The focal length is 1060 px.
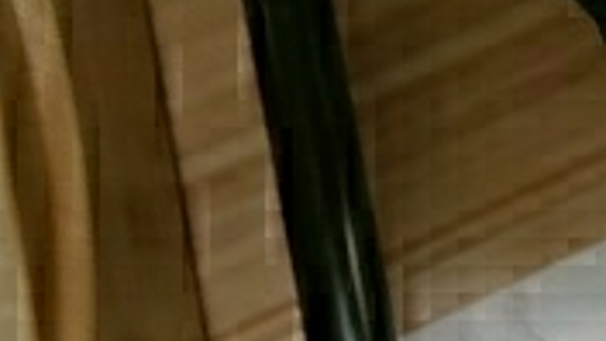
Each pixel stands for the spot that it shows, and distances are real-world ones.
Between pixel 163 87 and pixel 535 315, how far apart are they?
0.441 feet

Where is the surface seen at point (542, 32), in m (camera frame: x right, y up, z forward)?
(0.073, 0.043, 0.324)

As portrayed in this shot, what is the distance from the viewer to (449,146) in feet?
1.063

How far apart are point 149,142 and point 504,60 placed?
0.109 metres

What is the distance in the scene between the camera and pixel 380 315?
247 mm

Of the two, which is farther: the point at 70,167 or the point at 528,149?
the point at 528,149

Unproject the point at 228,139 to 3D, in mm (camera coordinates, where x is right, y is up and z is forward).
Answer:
(-22, 9, 331)

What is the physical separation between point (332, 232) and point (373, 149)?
81 millimetres

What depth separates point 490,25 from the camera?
326 mm

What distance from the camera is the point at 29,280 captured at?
230 mm

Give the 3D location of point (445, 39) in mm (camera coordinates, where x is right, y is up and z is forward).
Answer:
(44, 41, 328)

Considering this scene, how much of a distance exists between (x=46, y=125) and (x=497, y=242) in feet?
0.463

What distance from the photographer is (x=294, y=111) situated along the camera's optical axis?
256mm

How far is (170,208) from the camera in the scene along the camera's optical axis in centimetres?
31.4

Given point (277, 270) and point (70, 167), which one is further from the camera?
point (277, 270)

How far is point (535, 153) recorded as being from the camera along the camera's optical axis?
0.320m

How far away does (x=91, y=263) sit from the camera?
0.242 metres

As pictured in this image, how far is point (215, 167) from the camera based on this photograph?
0.331 m

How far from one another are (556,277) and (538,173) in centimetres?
3.3

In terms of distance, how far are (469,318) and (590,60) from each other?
0.289 feet

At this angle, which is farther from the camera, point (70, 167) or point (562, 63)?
point (562, 63)
